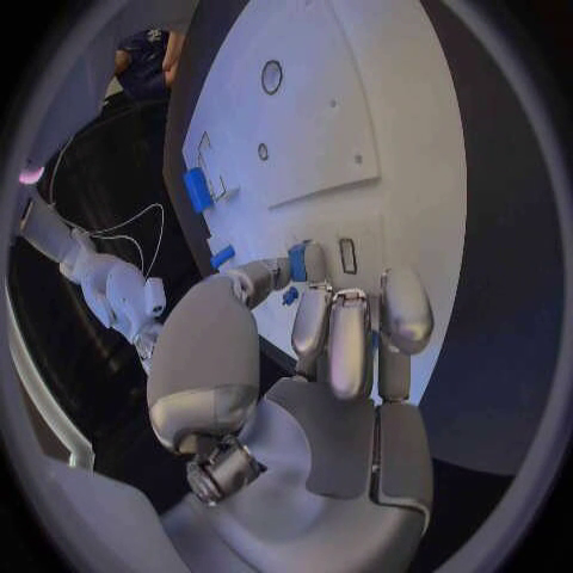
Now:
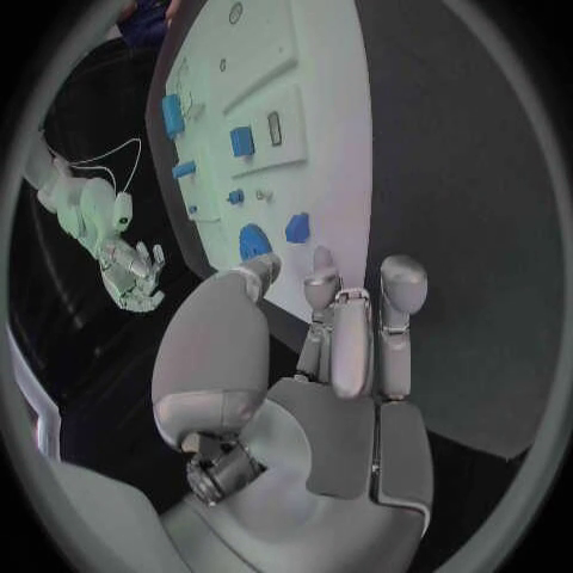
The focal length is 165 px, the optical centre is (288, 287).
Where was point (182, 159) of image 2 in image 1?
[215, 237]
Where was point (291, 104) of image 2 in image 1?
[372, 235]
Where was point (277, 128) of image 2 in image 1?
[351, 256]
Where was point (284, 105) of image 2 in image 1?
[362, 233]
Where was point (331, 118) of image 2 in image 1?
[417, 258]
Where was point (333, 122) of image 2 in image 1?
[419, 262]
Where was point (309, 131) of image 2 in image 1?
[390, 265]
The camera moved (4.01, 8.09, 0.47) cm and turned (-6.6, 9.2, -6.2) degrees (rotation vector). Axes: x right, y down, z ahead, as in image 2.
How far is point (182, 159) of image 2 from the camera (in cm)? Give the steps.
Same point in image 1: (215, 237)
Lens distortion: too large to triangulate
Depth by eye ≈ 26.0 cm
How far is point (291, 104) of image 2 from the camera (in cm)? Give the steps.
Same point in image 1: (372, 235)
Lens distortion: too large to triangulate
Depth by eye ≈ 9.8 cm
